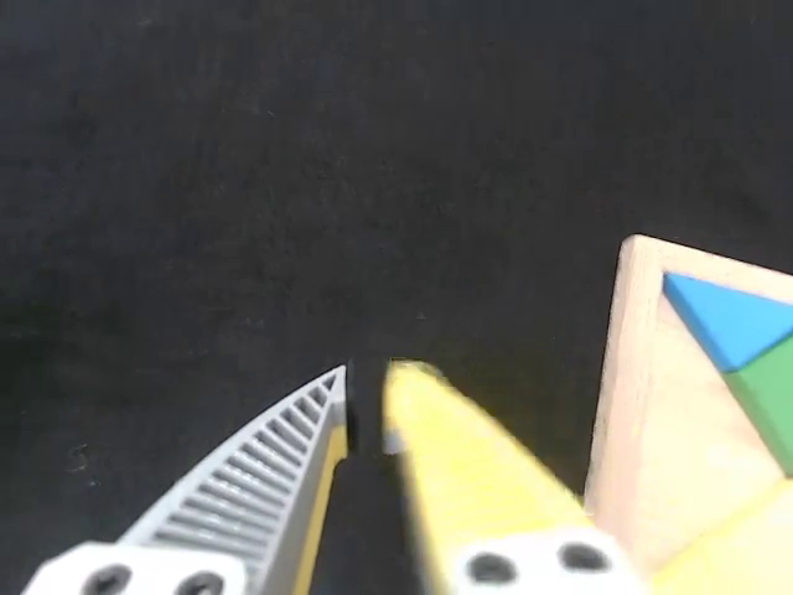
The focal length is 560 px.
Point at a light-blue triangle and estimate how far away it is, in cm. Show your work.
Location: (736, 325)
Opposite edges: (713, 360), (732, 289)
Apparent span = √((732 - 713)² + (360 - 289)²) = 73 px
Real span ≈ 2.3 cm
Depth = focal length × real span / apparent span = 560 × 2.3 / 73 = 17.6 cm
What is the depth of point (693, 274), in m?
0.177
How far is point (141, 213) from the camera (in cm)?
17.2
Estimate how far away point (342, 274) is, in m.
0.173
